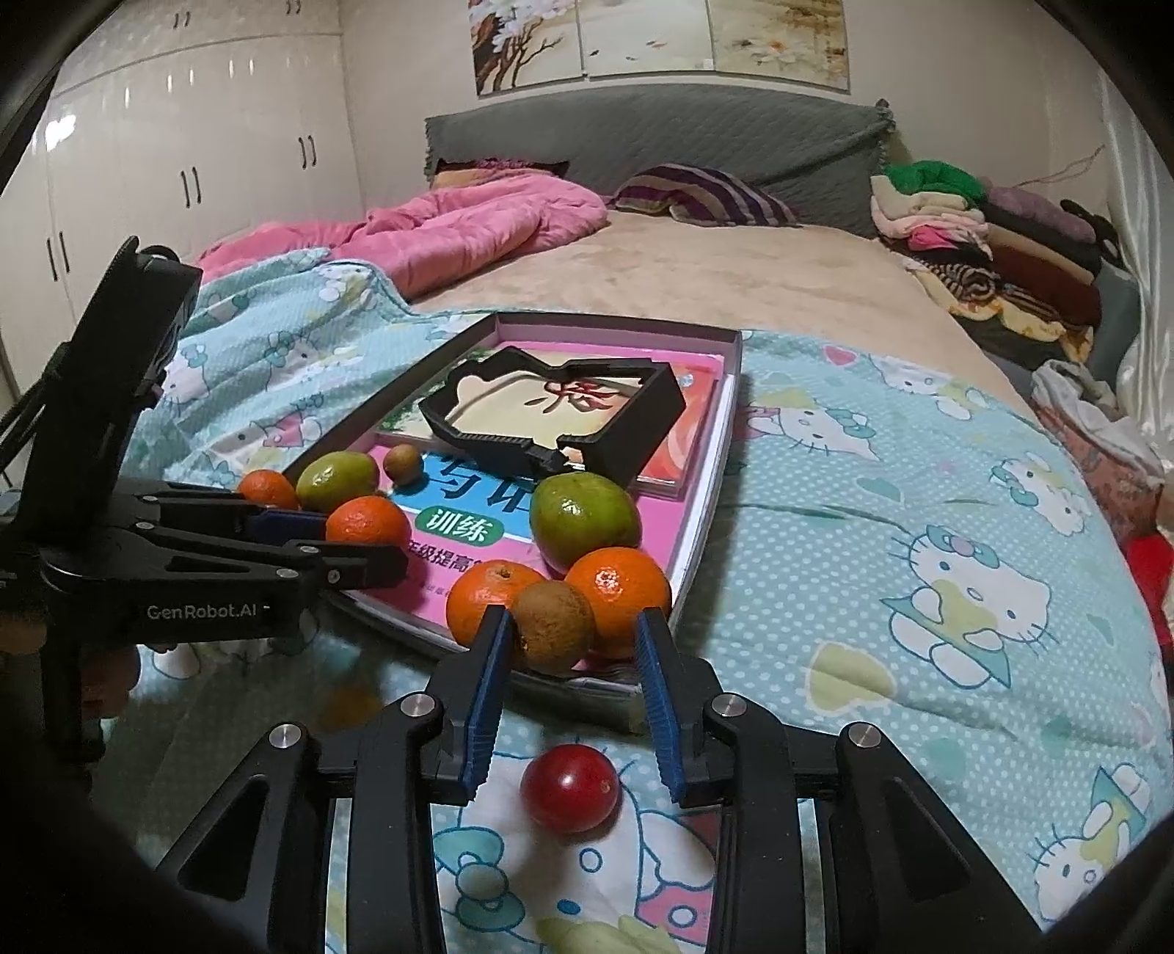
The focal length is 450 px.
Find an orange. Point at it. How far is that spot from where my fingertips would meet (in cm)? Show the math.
Where the fingertips would meet: at (583, 627), depth ≈ 12.9 cm
Orange: at (495, 581), depth ≈ 14.9 cm
Ahead = object depth - fingertip depth = 14.9 - 12.9 = 2.0 cm
Right of the fingertips ≈ -2.9 cm
Down from the fingertips ≈ -1.0 cm
Total distance = sqrt(ahead^2 + right^2 + down^2) = sqrt(2.0^2 + (-2.9)^2 + (-1.0)^2) = 3.7 cm
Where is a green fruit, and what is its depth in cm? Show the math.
Location: (580, 511)
Edges: (532, 533), (631, 498)
Size in the image = sqrt((631 - 532)^2 + (533 - 498)^2) = 105 px
Real size ≈ 4.2 cm
Depth = focal length * real size / size in the image = 450 * 4.2 / 105 = 18.0 cm
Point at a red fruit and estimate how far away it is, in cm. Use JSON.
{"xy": [569, 789], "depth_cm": 10.7}
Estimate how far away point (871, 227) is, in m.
1.26
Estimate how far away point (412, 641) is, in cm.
15.2
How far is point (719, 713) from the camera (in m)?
0.07
